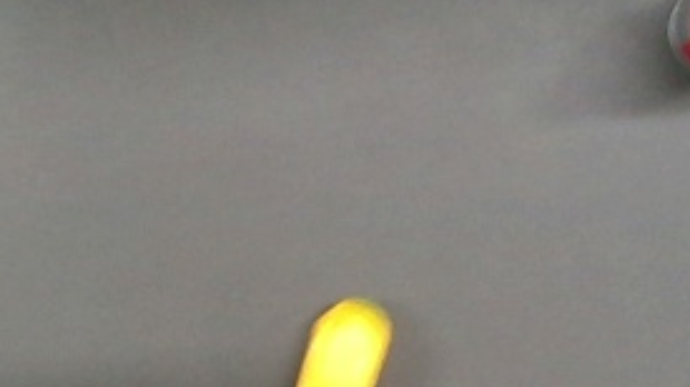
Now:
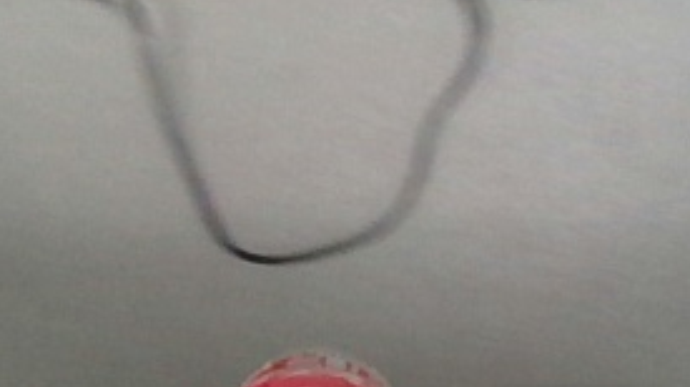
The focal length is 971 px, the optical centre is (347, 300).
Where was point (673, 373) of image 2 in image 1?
out of view
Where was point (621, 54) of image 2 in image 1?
out of view
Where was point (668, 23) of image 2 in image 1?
out of view
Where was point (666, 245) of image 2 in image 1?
out of view
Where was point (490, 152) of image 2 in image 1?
out of view
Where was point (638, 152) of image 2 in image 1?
out of view
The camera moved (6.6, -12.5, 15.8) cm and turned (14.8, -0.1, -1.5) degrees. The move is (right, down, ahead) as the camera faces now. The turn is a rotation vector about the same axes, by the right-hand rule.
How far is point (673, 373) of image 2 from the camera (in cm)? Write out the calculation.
Match in image 1: out of view, so can't triangulate
Depth: about 39.1 cm
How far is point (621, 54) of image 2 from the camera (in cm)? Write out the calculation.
Match in image 1: out of view, so can't triangulate
Depth: about 40.2 cm
